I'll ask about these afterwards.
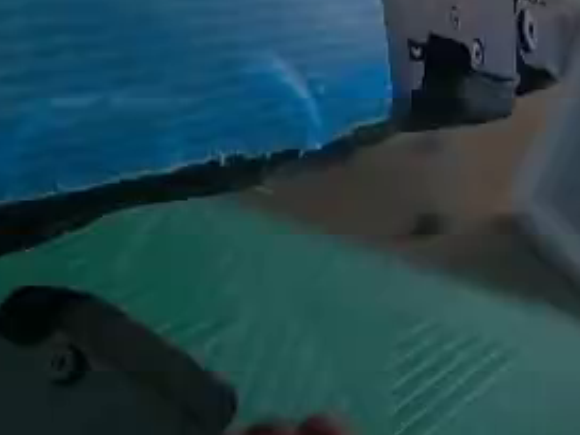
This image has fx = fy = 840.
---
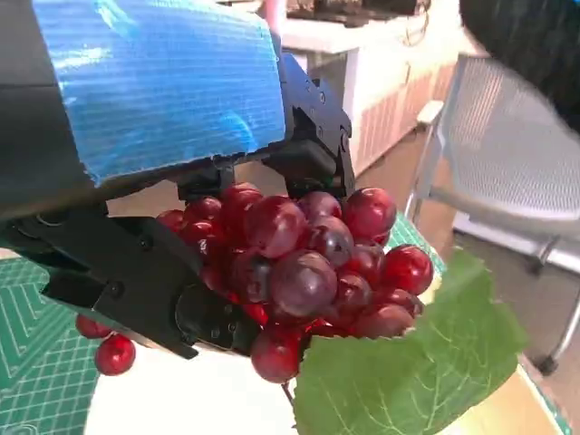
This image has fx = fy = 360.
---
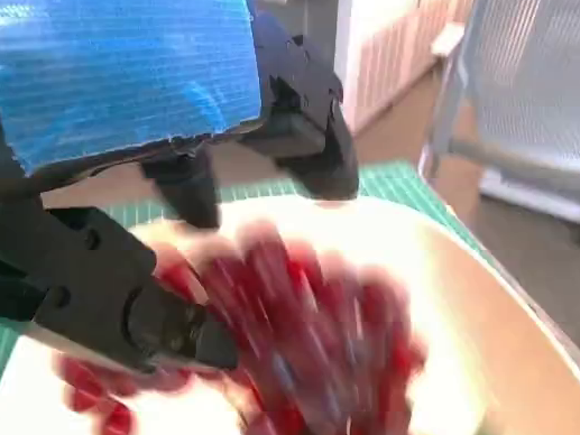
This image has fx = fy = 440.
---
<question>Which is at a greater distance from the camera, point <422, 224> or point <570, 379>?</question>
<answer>point <422, 224></answer>
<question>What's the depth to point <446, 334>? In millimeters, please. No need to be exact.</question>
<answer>about 262 millimeters</answer>
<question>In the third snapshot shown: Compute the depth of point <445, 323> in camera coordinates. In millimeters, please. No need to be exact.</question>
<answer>about 265 millimeters</answer>
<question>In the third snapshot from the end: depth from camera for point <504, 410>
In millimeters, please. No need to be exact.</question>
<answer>about 353 millimeters</answer>
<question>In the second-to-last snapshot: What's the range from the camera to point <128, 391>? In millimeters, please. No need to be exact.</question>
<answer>about 246 millimeters</answer>
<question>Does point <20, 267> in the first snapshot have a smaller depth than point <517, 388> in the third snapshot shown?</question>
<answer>no</answer>
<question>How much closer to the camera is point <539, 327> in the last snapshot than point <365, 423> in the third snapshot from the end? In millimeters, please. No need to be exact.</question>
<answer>107 millimeters</answer>
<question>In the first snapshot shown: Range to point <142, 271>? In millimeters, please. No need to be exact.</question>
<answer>about 372 millimeters</answer>
